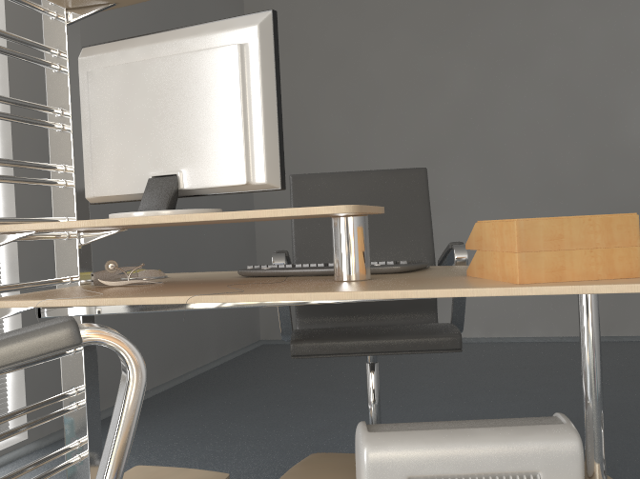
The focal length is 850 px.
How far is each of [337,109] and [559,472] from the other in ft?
15.6

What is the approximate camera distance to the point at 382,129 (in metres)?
6.14

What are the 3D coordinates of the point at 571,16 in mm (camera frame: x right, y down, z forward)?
(1691, -1503, 5813)

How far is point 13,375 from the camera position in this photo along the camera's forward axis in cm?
339

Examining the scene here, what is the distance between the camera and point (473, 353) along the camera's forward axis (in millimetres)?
5478

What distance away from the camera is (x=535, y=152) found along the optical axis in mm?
5888

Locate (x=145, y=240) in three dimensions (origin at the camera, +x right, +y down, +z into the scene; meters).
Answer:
(-0.94, 0.01, 4.53)

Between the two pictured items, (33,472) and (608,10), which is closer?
(33,472)

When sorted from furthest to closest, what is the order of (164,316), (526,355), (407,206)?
(526,355) > (164,316) > (407,206)

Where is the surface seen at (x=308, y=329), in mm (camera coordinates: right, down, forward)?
(-35, 270, 2522)

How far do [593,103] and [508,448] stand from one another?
457 centimetres

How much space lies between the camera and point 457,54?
236 inches

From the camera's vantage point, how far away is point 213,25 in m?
1.80

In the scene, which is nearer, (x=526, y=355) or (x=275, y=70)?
(x=275, y=70)

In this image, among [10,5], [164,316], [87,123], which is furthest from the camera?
[164,316]

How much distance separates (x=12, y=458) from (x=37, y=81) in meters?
1.57

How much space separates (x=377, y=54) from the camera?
6132 millimetres

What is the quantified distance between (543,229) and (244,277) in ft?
2.88

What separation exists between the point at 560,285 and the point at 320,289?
432 millimetres

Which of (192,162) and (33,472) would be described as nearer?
(192,162)

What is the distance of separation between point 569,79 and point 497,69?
19.0 inches

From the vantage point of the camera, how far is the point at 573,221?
1.53 metres

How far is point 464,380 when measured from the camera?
15.0 ft
